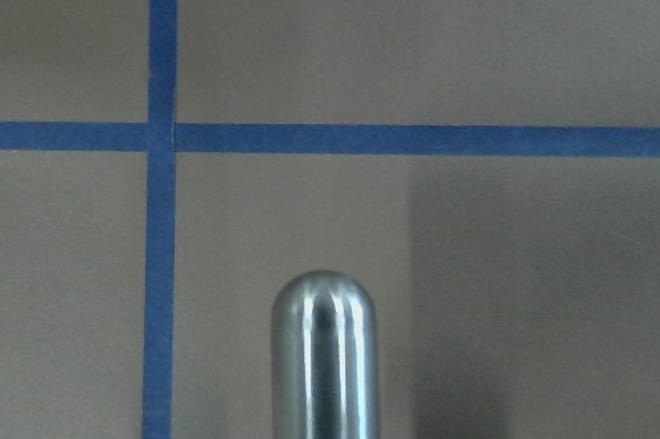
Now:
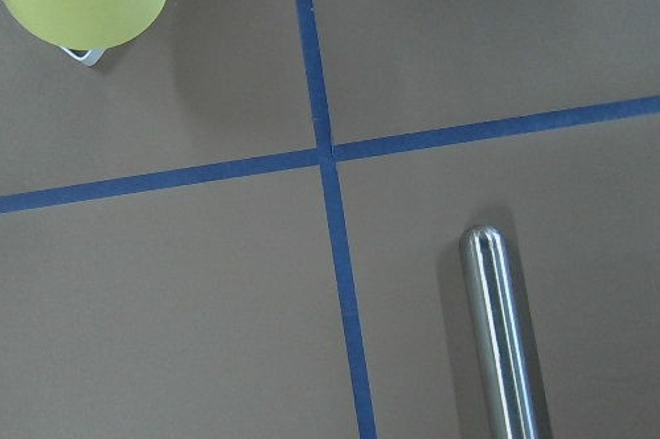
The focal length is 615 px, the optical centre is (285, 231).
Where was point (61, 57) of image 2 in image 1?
out of view
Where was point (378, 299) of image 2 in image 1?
[208, 397]
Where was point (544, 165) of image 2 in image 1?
[525, 216]
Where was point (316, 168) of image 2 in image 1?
[142, 157]
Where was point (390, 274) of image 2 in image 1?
[235, 357]
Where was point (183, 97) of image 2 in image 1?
out of view
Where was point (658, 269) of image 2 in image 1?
out of view
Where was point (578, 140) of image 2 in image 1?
[590, 183]
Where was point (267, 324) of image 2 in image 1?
[15, 407]
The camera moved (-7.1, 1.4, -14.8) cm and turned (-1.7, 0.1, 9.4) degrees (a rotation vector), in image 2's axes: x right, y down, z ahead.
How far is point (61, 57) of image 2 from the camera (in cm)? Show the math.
Same point in image 1: out of view, so can't triangulate
Estimated depth ≈ 35.9 cm
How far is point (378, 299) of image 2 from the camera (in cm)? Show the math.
Same point in image 1: (208, 397)
Lens distortion: small
Corrected for the turn = (208, 397) rotated by (1.7, -0.1, -9.4) degrees = (234, 388)
Disparity in x = 234 − 378 = -144 px
Pixels from centre = 234 − 285 = -51 px
Depth = (focal length × move right − pixels from centre × move ahead) ÷ disparity = (615 × (-7.1) − (-51) × (-14.8)) ÷ (-144) = (-4366.5 − 754.8) ÷ (-144) = -5121.3 ÷ (-144) = 35.6 cm
